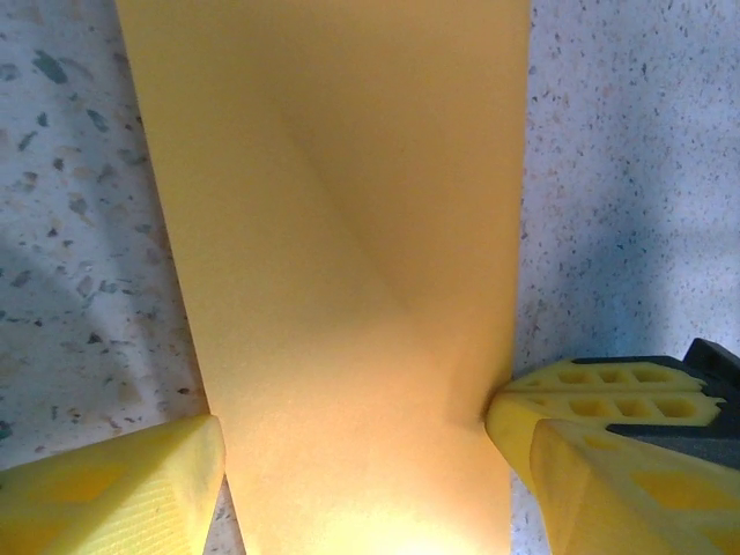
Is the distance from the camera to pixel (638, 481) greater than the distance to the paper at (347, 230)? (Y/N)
N

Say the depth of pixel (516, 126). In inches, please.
around 5.3 in

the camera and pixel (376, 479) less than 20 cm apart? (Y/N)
Y

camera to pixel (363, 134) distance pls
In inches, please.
around 4.2 in

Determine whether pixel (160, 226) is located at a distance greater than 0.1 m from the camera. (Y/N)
N

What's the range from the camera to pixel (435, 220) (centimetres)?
around 12.3 cm

